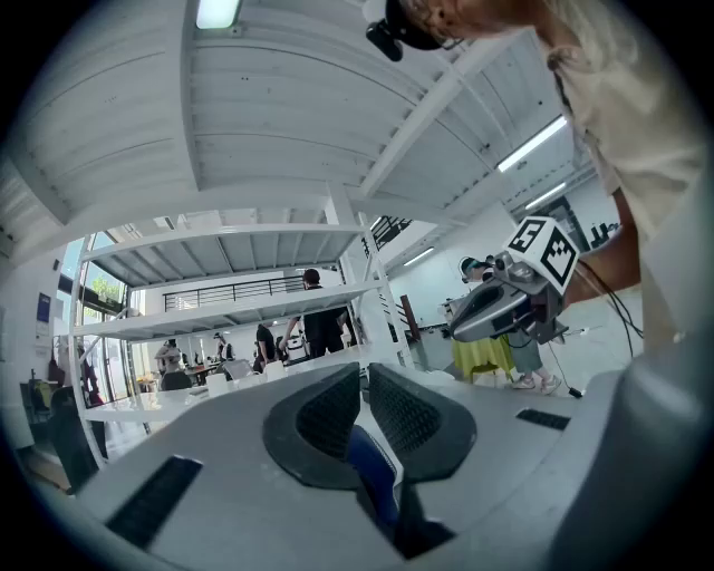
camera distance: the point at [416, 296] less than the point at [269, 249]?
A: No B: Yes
A
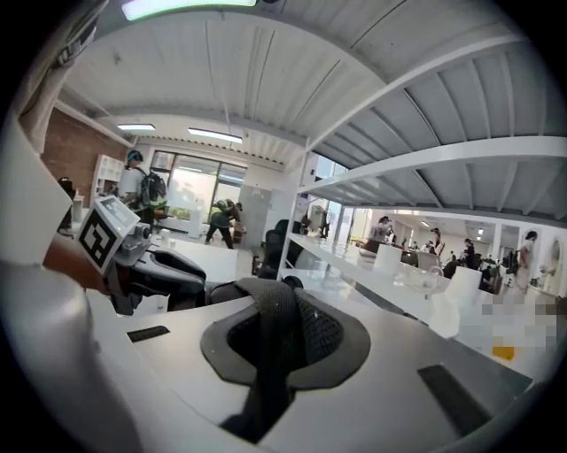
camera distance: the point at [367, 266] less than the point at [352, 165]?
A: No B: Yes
B
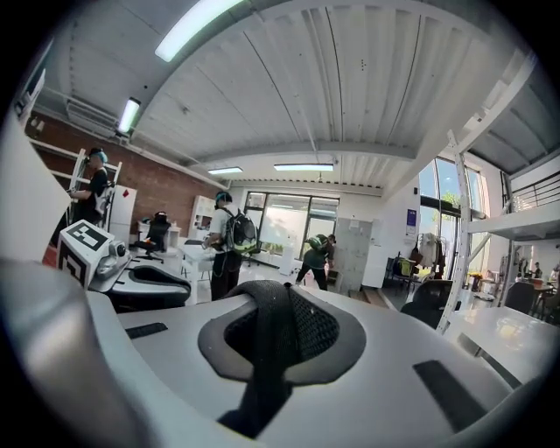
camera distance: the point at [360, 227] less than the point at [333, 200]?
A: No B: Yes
B
